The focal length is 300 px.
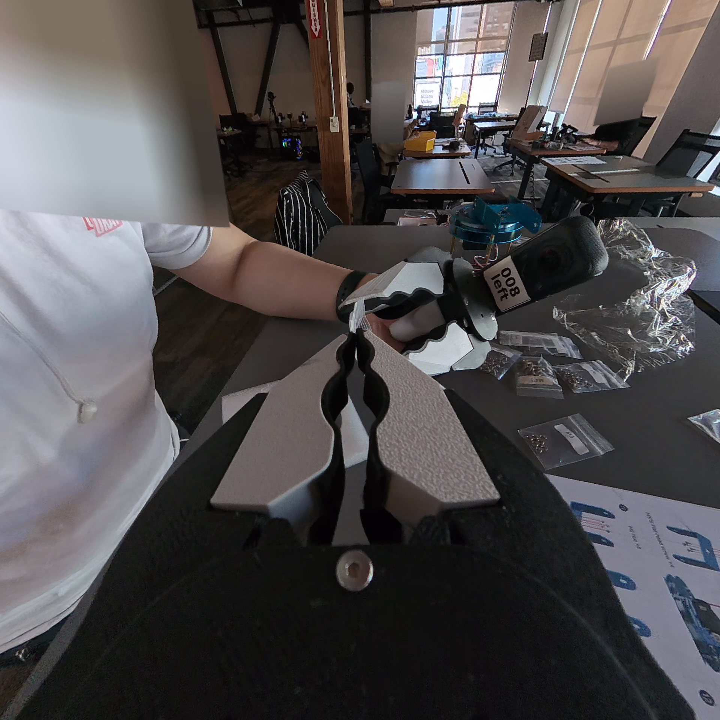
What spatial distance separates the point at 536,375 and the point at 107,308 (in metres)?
0.397

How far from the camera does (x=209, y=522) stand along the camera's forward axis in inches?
2.40

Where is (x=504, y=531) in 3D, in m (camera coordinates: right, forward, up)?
(0.028, 0.059, -0.034)

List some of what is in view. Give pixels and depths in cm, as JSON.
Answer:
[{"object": "yellow parts bin", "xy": [419, 143], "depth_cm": 344.0}, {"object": "printed instruction sheet", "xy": [662, 576], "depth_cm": 18.8}, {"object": "blue metal assembly", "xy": [494, 222], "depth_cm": 42.2}]

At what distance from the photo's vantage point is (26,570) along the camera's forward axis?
0.816ft

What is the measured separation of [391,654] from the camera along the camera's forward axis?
41 millimetres

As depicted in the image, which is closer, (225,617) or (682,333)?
(225,617)

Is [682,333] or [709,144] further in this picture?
[709,144]

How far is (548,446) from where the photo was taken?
0.261 metres

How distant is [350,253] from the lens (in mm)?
591

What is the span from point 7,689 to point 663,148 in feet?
22.945

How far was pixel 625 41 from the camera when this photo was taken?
485.4 centimetres

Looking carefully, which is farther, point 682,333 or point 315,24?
point 315,24

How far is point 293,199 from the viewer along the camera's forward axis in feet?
4.732

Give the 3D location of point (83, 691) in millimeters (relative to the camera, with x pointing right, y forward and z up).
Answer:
(-36, 39, -43)

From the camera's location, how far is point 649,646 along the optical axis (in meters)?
0.162

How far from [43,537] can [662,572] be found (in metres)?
0.451

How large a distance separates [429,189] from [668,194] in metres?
1.616
